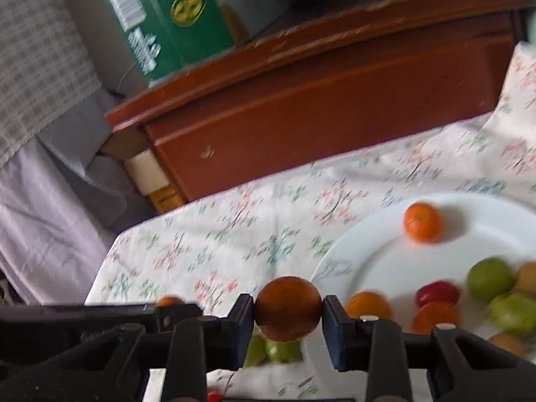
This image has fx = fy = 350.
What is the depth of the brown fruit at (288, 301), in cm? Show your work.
True size ≈ 2.7 cm
Endpoints: (288, 276), (288, 341)
Size in the image = 341 - 276 = 65 px
Distance = focal length × true size / size in the image = 350 × 2.7 / 65 = 14.5 cm
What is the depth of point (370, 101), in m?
0.347
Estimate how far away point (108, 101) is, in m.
0.627
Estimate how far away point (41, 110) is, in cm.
47.0
